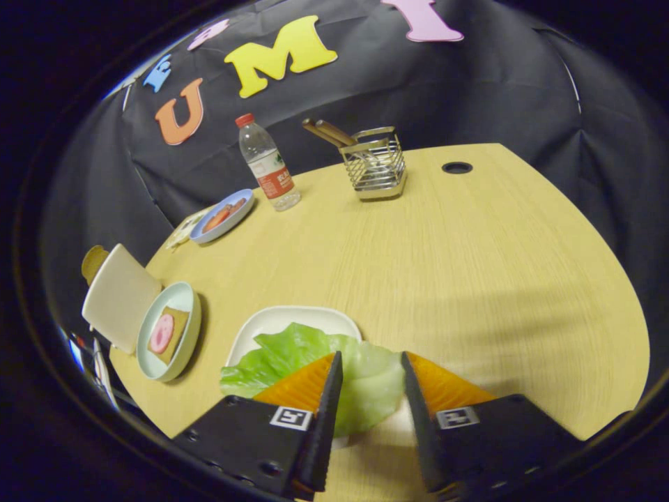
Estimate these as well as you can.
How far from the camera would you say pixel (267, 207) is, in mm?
503mm

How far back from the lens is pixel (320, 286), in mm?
244mm

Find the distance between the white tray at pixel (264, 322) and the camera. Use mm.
223mm

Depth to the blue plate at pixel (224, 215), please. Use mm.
515mm

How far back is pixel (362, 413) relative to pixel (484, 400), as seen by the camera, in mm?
49mm

